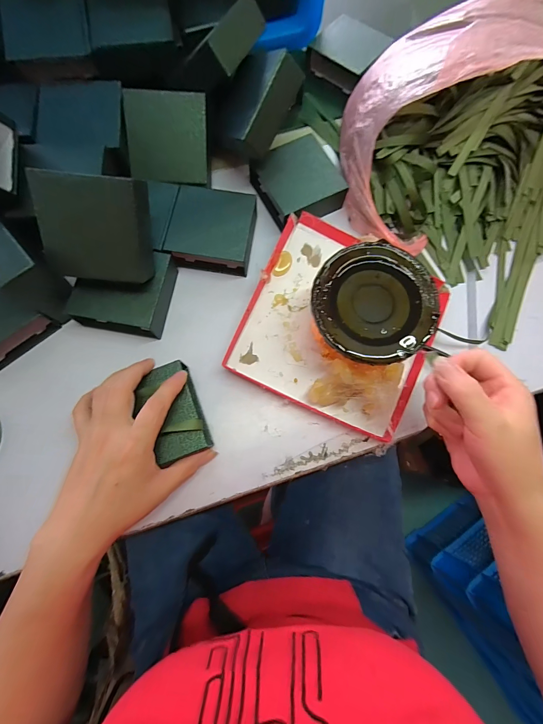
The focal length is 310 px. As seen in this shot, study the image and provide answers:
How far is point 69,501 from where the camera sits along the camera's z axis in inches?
9.93

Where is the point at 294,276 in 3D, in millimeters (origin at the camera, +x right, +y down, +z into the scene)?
(27, -100, 366)

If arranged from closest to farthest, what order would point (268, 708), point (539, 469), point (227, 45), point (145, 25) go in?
point (268, 708)
point (539, 469)
point (227, 45)
point (145, 25)

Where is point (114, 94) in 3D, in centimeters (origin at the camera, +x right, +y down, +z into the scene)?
(-17.8, -30.4, 35.5)

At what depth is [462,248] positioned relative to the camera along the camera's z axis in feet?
1.27

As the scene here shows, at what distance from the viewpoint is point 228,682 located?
210mm

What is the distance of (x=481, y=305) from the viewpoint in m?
0.38

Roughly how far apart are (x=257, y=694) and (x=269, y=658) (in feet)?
0.08

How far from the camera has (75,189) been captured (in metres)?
0.27

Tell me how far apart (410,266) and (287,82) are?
0.23m

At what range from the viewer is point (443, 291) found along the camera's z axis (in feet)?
1.23

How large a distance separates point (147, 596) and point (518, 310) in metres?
0.61

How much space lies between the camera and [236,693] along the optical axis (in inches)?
8.02

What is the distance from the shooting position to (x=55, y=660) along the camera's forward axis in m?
0.25

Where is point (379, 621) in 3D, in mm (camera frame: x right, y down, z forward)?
(122, 295, 355)

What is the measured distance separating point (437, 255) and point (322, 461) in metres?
0.29

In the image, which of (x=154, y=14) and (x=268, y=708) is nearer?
(x=268, y=708)

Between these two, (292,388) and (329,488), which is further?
(329,488)

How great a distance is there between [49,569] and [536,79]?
72.1 cm

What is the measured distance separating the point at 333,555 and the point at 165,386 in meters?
0.32

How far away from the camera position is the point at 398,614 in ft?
1.30

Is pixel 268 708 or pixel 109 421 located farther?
pixel 109 421

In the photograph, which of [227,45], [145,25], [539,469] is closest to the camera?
[539,469]
